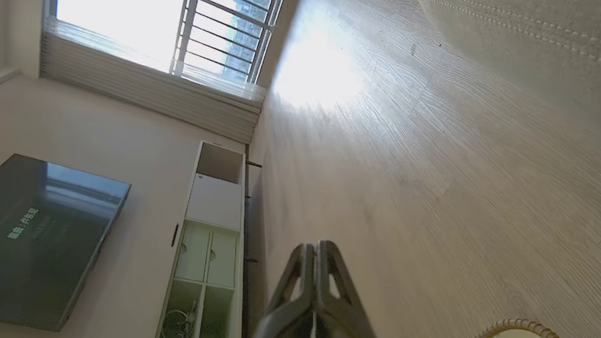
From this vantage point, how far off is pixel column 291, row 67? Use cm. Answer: 277.5
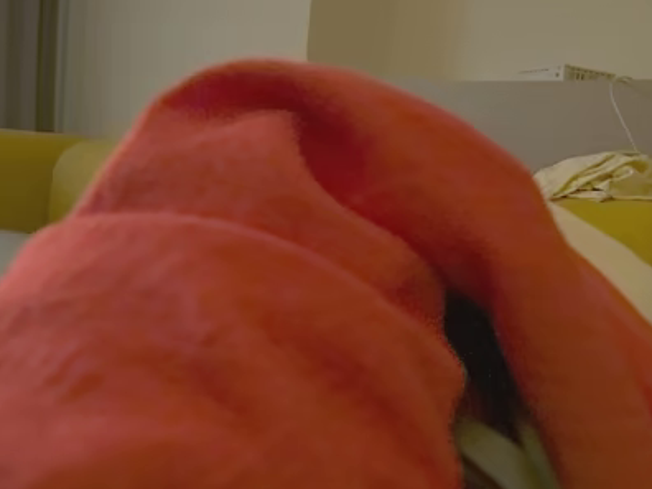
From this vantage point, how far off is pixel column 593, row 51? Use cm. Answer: 166.6
